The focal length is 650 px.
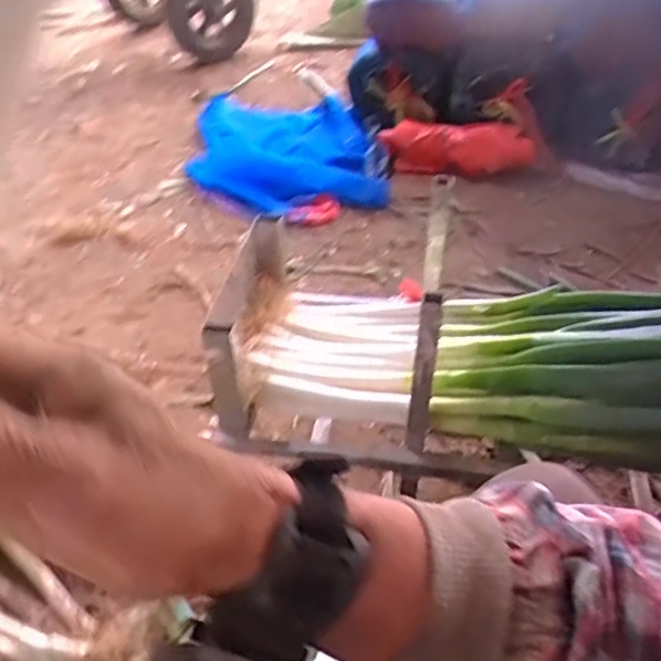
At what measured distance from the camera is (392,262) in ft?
4.189

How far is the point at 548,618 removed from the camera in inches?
9.39

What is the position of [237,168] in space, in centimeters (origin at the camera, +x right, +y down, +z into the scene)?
(-22.7, -39.3, 158.3)

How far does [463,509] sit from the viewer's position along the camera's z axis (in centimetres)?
27.1

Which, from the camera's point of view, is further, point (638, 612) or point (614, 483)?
point (614, 483)

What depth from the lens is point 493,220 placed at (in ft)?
4.320

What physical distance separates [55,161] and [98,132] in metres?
0.161

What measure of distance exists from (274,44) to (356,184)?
874 mm

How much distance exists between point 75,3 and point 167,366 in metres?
1.821

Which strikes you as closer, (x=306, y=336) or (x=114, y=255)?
(x=306, y=336)

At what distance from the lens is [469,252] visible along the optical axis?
1271mm

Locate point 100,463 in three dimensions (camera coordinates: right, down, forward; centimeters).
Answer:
(-6.7, 3.9, 19.1)

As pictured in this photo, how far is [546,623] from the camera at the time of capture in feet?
0.781

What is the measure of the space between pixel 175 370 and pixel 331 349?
380mm

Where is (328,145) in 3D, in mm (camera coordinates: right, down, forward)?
(-4, -450, 1585)

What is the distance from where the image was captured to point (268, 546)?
0.723 feet

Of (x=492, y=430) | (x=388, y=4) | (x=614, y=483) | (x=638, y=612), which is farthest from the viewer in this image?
(x=388, y=4)

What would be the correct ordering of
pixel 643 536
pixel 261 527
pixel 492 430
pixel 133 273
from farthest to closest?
pixel 133 273 > pixel 492 430 > pixel 643 536 > pixel 261 527

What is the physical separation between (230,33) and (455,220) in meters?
1.200

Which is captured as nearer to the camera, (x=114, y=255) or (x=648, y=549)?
(x=648, y=549)

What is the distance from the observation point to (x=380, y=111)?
63.91 inches

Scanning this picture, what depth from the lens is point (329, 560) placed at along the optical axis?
0.740 feet

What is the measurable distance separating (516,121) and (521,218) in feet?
0.764
